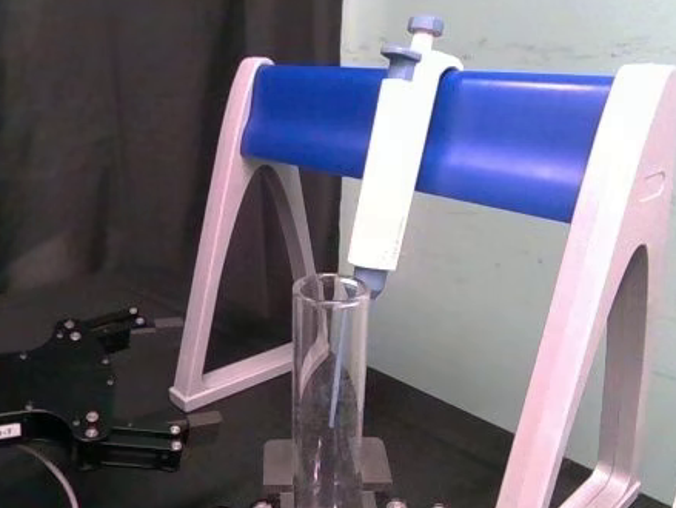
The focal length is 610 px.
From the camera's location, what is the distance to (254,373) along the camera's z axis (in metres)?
0.536

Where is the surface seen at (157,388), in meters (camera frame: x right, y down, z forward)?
(-0.157, 0.118, 0.516)

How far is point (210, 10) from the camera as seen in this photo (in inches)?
29.30

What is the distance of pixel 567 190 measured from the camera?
29.4 cm

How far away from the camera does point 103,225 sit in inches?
29.89

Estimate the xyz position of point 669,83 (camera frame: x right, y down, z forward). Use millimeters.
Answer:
(140, -72, 273)

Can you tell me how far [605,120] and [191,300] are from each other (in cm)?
32.7

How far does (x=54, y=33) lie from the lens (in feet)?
2.131

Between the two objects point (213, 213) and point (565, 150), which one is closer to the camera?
point (565, 150)

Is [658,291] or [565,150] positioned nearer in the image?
[565,150]

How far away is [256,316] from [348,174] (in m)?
0.330

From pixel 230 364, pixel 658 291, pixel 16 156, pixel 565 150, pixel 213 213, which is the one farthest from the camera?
pixel 16 156

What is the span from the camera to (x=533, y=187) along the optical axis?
307mm

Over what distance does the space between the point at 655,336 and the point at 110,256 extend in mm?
643

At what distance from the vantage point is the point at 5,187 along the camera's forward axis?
2.164 ft

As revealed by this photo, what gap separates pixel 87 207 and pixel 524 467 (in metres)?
0.618

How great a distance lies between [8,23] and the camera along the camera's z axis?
616 millimetres
